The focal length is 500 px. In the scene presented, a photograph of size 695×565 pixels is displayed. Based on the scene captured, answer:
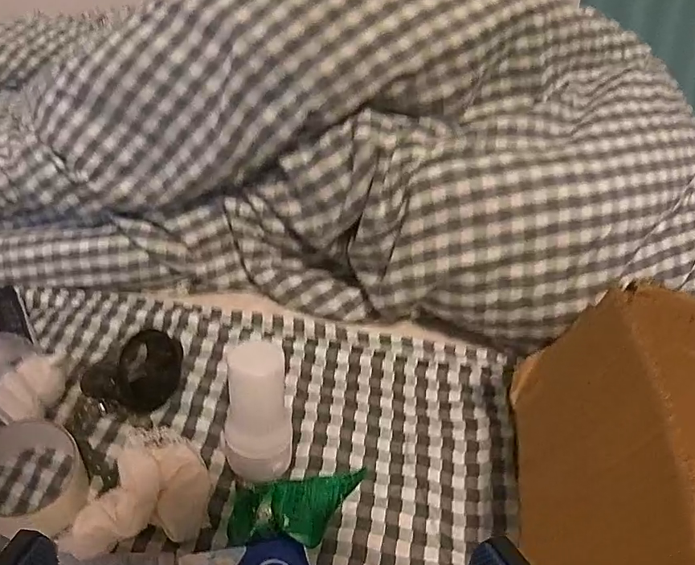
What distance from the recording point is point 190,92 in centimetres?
35.8

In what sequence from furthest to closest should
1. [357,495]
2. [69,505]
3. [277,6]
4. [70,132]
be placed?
[70,132] > [277,6] > [357,495] > [69,505]

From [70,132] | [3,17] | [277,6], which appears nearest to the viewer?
[277,6]

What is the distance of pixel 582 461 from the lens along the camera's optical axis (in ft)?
0.76

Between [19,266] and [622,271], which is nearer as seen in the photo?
[622,271]

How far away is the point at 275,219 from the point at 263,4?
190 mm

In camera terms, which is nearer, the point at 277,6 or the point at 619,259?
the point at 277,6

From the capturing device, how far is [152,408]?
0.33m

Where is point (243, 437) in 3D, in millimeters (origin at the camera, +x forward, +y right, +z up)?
(279, -61, -91)

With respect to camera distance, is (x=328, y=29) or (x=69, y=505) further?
(x=328, y=29)

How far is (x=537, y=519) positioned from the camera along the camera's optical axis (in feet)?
0.77

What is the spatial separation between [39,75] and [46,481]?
14.47 inches

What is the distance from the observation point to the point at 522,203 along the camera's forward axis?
36.2 centimetres

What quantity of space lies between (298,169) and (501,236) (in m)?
0.17

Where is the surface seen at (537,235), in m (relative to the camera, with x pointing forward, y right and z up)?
(0.366, 0.148, 0.041)

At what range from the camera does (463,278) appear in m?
0.38

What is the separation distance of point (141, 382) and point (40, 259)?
7.82 inches

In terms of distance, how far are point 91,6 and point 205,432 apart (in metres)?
1.25

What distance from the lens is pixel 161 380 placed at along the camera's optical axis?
340 mm

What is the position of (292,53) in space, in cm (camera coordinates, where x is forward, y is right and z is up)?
(34.3, -3.3, 17.3)

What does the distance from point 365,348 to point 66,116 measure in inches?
12.73

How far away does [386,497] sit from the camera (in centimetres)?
30.1

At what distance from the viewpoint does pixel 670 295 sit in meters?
0.28
